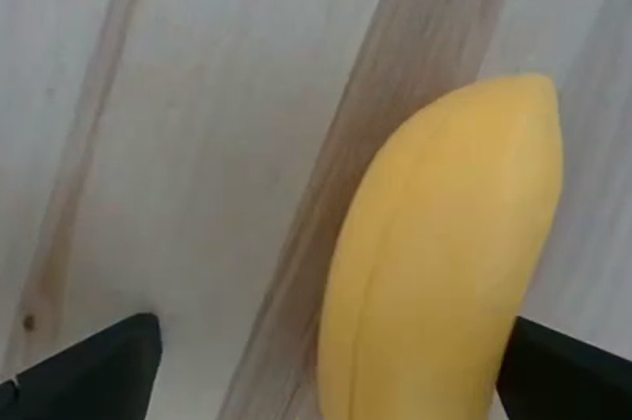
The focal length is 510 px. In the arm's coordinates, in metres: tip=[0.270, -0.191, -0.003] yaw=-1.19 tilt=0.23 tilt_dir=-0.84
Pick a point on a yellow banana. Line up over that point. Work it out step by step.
Yellow banana: at (432, 296)
Going straight down, the gripper lands at: (324, 340)
Gap right in the picture ≈ 0.011 m
Gap up in the picture ≈ 0.018 m
Picture right, in the arm's axes = (cos(yaw), sin(yaw)) = (cos(-1.19), sin(-1.19)) = (0.372, -0.928)
Picture up, in the arm's axes = (-sin(yaw), cos(yaw)) = (0.928, 0.372)
Move = gap right * picture right + gap up * picture up = 0.011 * (0.372, -0.928) + 0.018 * (0.928, 0.372) = (0.021, -0.004) m
New position = tip + move = (0.270, -0.191) + (0.021, -0.004) = (0.291, -0.195) m
Distance to move = sqrt(0.021^2 + (-0.004)^2) = 0.021 m
Lined up to begin with (within 0.02 m)? 0.021 >= 0.02, so no
